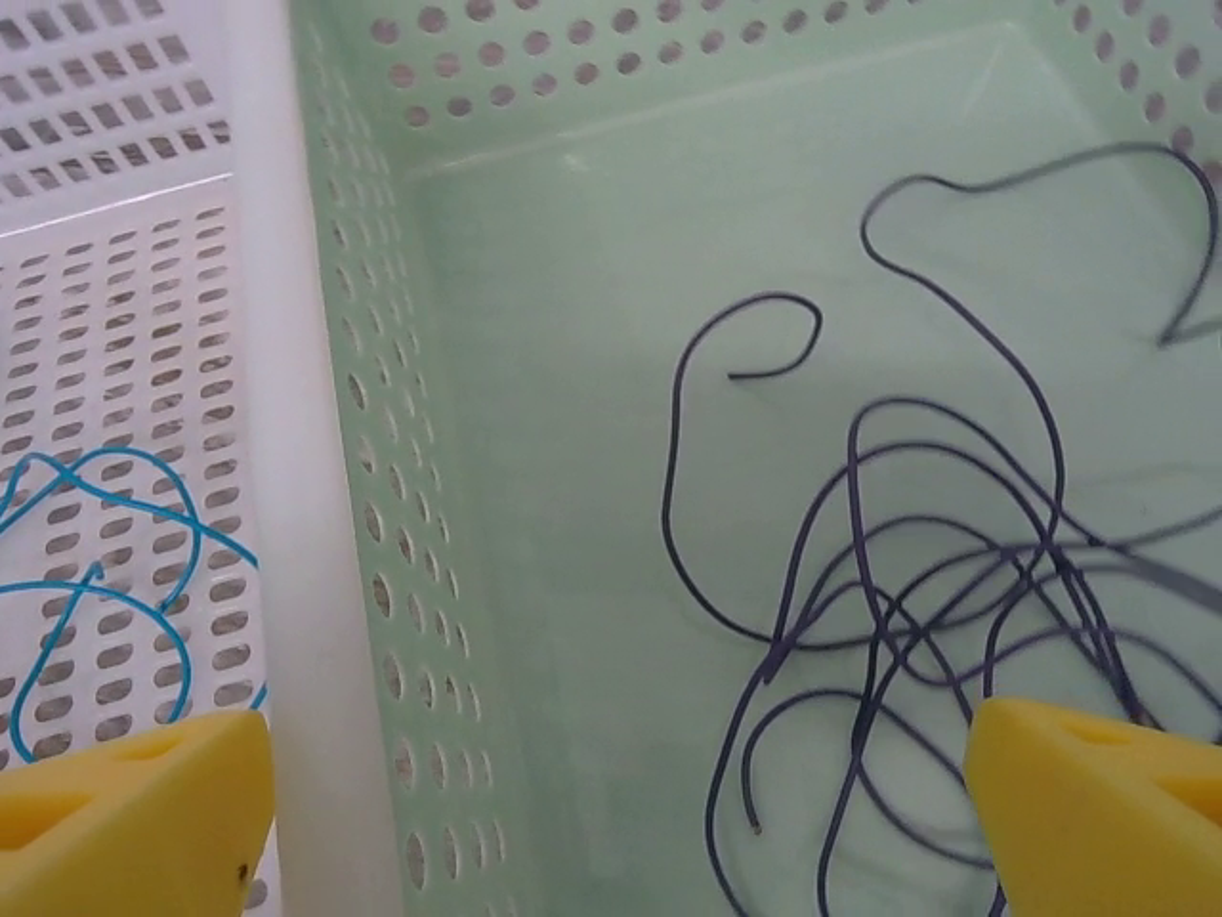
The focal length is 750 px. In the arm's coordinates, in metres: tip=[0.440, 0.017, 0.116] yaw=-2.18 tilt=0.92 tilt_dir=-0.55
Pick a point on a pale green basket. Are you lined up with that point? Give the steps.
Pale green basket: pixel (554, 344)
Where the gripper would land if it went straight down: (651, 789)
Error right in the picture ≈ -0.025 m
Error up in the picture ≈ 0.127 m
Picture right, in the arm's axes = (cos(yaw), sin(yaw)) = (cos(-2.18), sin(-2.18)) = (-0.572, -0.820)
Picture up, in the arm's axes = (-sin(yaw), cos(yaw)) = (0.820, -0.572)
Move = error right * picture right + error up * picture up = -0.025 * (-0.572, -0.820) + 0.127 * (0.820, -0.572) = (0.118, -0.052) m
Goal = tip + move = (0.440, 0.017) + (0.118, -0.052) = (0.558, -0.035) m
Distance to move = sqrt(0.118^2 + (-0.052)^2) = 0.129 m
Lined up (within 0.02 m)? 0.129 >= 0.02, so no
